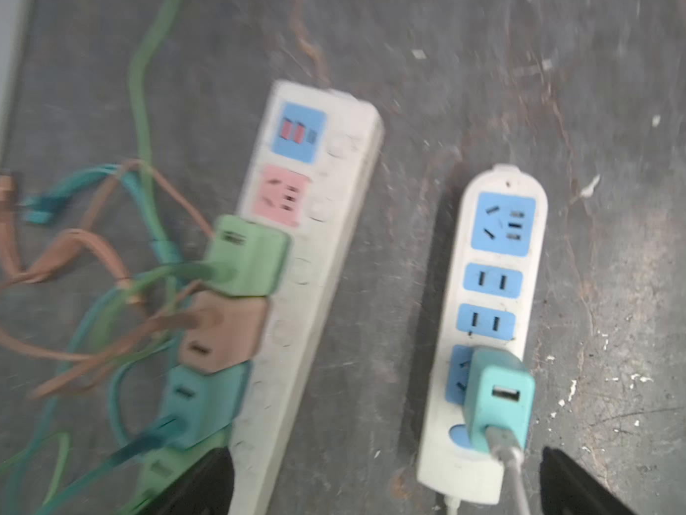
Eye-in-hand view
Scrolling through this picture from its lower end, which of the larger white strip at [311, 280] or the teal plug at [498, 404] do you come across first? The teal plug.
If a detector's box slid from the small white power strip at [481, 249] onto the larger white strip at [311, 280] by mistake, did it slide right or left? Left.
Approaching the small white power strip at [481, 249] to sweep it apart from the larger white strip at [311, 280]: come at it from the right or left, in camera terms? Left.
